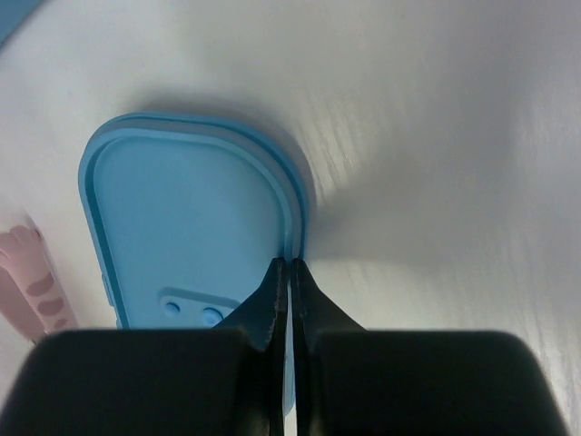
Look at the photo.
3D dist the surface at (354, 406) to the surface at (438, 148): 102 mm
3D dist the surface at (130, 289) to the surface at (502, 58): 187 mm
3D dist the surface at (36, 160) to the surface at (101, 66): 86 mm
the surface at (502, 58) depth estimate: 98 mm
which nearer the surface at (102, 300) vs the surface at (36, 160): the surface at (36, 160)
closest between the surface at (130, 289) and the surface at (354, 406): the surface at (354, 406)
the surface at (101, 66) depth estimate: 154 mm
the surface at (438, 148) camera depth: 114 mm
